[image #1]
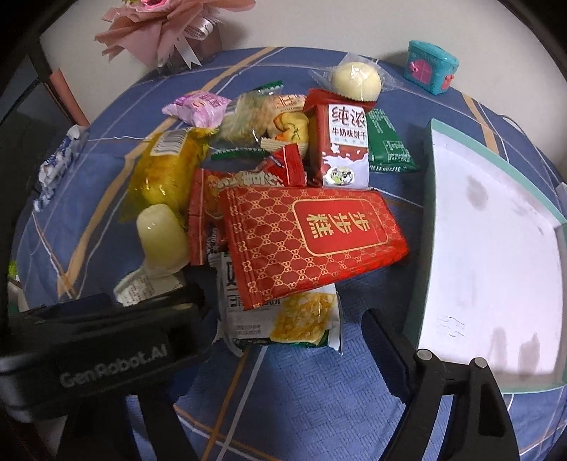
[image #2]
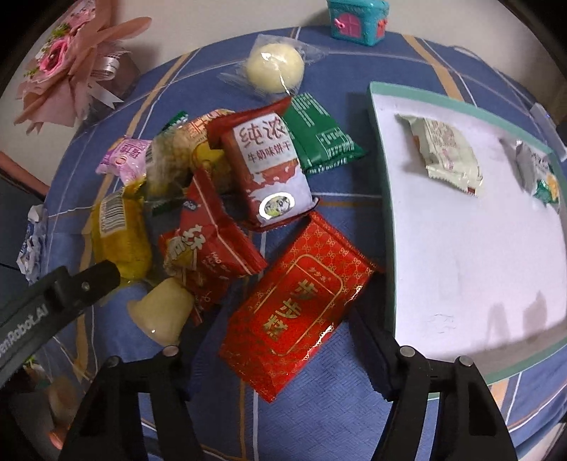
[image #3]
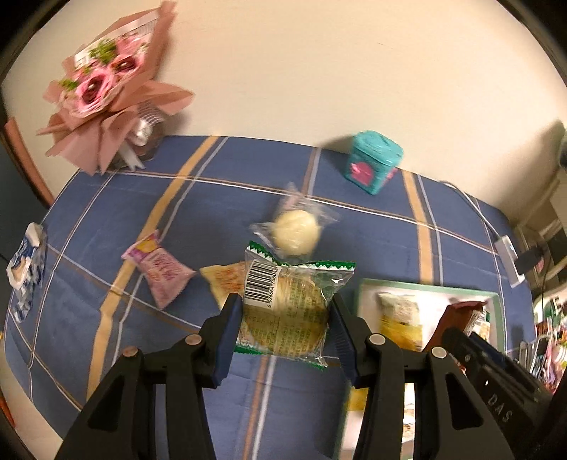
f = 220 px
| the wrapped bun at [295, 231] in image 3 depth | 25.5 centimeters |
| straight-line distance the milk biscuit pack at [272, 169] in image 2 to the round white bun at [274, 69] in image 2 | 12.3 centimeters |
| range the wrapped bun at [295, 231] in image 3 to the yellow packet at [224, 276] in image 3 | 9.8 centimeters |
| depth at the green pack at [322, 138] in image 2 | 13.4 centimeters |
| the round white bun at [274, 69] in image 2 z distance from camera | 14.9 centimeters |
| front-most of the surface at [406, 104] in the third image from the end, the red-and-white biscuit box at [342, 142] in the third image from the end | The red-and-white biscuit box at [342, 142] in the third image from the end |
